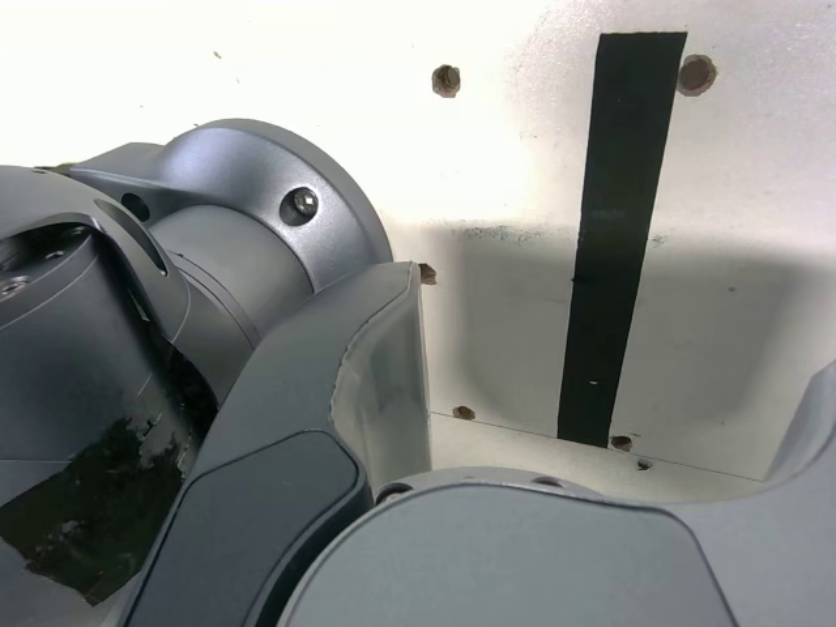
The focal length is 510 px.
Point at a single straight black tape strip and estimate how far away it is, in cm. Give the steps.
Position in the image: (621, 237)
Opposite edges: (580, 228), (647, 240)
Apparent size = √((647 − 580)² + (240 − 228)²) = 68 px
True size ≈ 2.0 cm
Depth = focal length × true size ÷ apparent size = 510 × 2.0 ÷ 68 = 15.0 cm
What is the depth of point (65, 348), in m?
0.10
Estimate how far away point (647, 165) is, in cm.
14.1
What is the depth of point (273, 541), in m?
0.06
